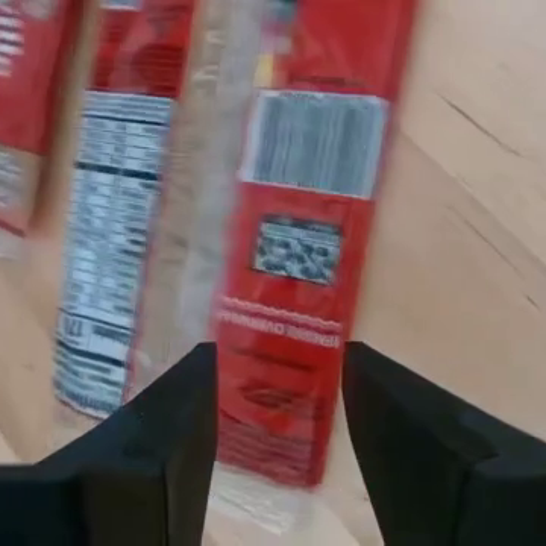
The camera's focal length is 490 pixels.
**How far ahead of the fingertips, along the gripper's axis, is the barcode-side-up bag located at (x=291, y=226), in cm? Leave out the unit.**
4.3

